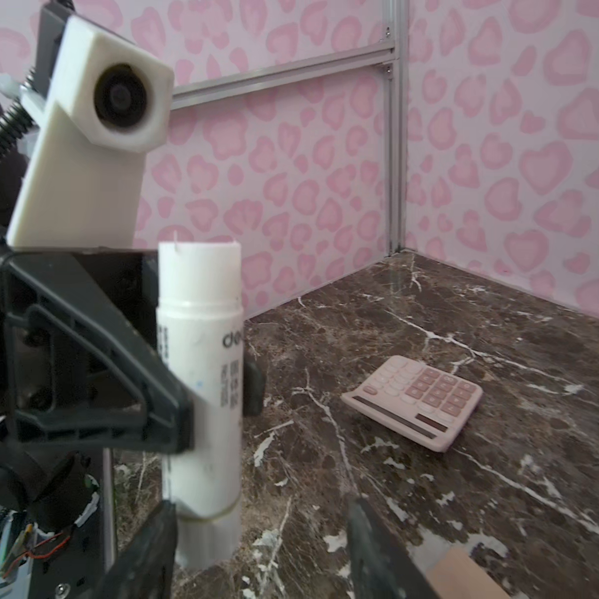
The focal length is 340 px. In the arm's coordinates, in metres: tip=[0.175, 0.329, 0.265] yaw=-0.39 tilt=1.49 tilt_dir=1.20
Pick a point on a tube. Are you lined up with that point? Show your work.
Tube: at (200, 317)
Spot straight below the gripper: below the image
Gap right in the image ≈ -0.004 m
Gap up in the image ≈ 0.018 m
Image right, in the arm's axes = (cos(yaw), sin(yaw)) = (cos(-0.39), sin(-0.39)) = (0.925, -0.380)
Image up, in the arm's axes = (-sin(yaw), cos(yaw)) = (0.380, 0.925)
Move = gap right × image right + gap up × image up = -0.004 × (0.925, -0.380) + 0.018 × (0.380, 0.925) = (0.003, 0.018) m
New position = tip + move = (0.175, 0.329) + (0.003, 0.018) = (0.178, 0.347) m
Length of the move = √(0.003² + 0.018²) = 0.018 m
Lined up (within 0.02 m)? 0.018 < 0.02, so yes
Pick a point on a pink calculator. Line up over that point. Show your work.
Pink calculator: at (413, 398)
Spot straight below the gripper: below the image
Gap right in the image ≈ 0.142 m
Gap up in the image ≈ 0.235 m
Image right, in the arm's axes = (cos(yaw), sin(yaw)) = (cos(-0.39), sin(-0.39)) = (0.925, -0.380)
Image up, in the arm's axes = (-sin(yaw), cos(yaw)) = (0.380, 0.925)
Move = gap right × image right + gap up × image up = 0.142 × (0.925, -0.380) + 0.235 × (0.380, 0.925) = (0.221, 0.163) m
New position = tip + move = (0.175, 0.329) + (0.221, 0.163) = (0.396, 0.492) m
Length of the move = √(0.221² + 0.163²) = 0.275 m
Lined up before moving (within 0.02 m)? 0.275 ≥ 0.02, so no
